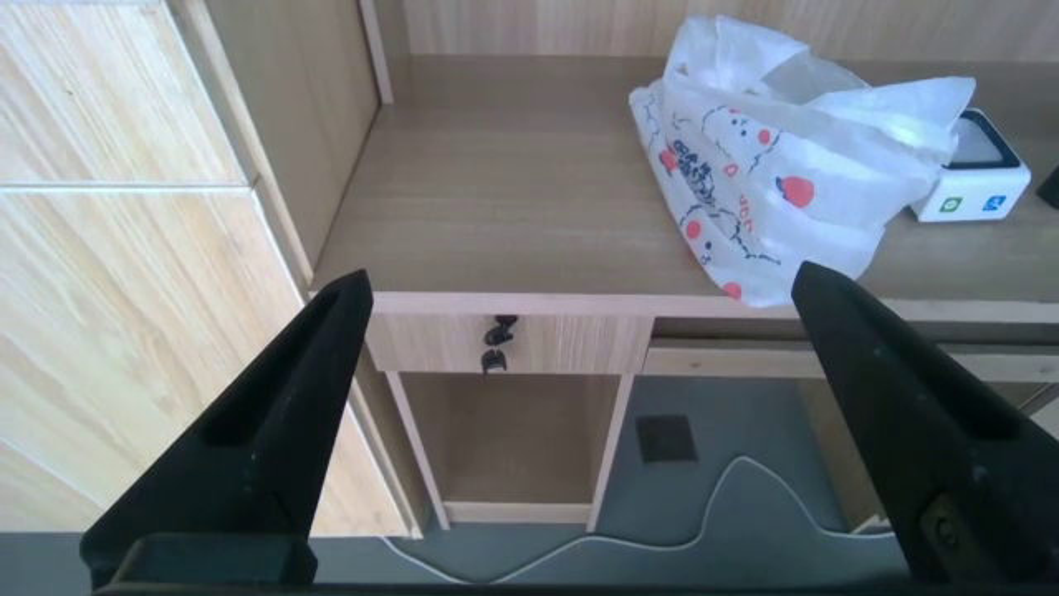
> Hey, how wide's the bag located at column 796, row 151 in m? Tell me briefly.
About 0.239 m across.
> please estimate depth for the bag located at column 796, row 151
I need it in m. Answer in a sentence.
That's 0.392 m.
